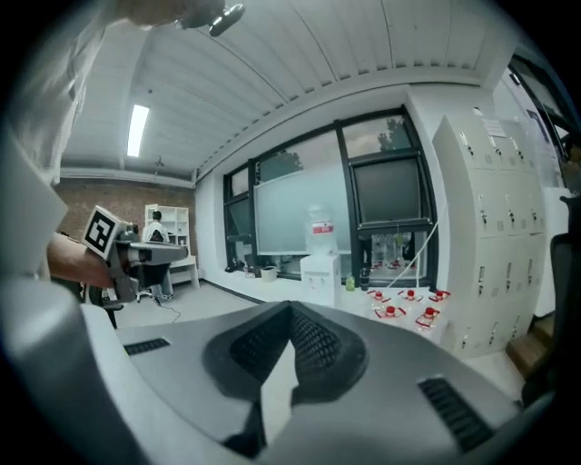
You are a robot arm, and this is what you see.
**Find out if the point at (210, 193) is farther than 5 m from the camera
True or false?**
False.

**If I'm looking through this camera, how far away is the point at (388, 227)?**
1.34 m.

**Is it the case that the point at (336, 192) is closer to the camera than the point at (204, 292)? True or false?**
True.

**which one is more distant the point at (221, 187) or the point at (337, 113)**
The point at (221, 187).

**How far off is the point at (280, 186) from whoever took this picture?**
2.14 m.

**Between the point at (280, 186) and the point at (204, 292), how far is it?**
2.55 m.

